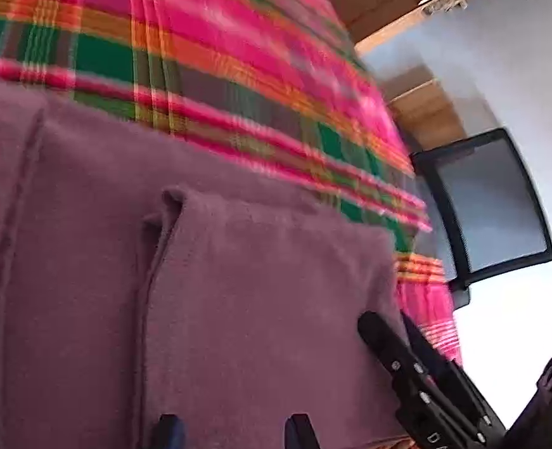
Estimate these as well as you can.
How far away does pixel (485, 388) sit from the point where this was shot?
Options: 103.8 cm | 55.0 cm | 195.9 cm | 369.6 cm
103.8 cm

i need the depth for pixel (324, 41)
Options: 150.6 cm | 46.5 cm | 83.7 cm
46.5 cm

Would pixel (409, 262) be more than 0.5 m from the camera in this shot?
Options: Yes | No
No

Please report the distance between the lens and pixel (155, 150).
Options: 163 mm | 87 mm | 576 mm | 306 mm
163 mm

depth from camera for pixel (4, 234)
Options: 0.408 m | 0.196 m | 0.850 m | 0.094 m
0.094 m

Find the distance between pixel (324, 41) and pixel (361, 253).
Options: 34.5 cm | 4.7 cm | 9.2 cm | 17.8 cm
34.5 cm

